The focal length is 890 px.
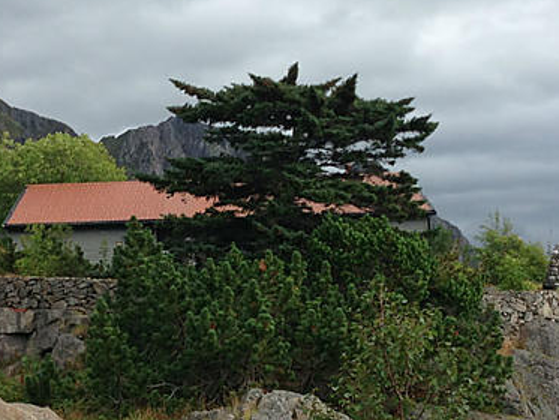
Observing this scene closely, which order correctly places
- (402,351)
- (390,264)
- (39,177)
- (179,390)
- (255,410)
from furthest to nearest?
(39,177) → (390,264) → (179,390) → (255,410) → (402,351)

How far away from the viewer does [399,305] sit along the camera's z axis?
25.5 ft

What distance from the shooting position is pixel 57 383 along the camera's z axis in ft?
73.0

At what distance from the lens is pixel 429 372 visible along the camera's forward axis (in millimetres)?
7035

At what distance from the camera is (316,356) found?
2155 centimetres

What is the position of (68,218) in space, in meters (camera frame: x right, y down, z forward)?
(-11.70, 0.48, 48.37)

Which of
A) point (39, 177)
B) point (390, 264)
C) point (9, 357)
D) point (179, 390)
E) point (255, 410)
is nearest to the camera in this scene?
point (255, 410)

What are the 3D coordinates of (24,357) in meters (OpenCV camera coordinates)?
(-8.26, 4.79, 28.16)

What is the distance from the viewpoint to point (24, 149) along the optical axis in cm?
7174

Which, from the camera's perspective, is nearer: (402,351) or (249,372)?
(402,351)

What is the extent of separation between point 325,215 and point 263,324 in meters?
7.70

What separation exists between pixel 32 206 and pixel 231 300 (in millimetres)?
32428

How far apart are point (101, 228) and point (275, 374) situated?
91.9 ft

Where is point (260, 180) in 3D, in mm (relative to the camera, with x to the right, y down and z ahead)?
(-669, -947, 29349)

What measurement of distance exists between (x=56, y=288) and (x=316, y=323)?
12.3 m

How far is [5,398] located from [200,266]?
8.10 meters

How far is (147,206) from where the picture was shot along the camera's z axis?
48.8 metres

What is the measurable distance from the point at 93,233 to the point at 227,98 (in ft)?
65.0

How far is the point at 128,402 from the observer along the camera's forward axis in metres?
20.7

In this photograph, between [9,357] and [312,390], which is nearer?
[312,390]

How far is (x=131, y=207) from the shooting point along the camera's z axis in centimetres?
4883

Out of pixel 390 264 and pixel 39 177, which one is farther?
pixel 39 177

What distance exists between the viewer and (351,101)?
102 feet
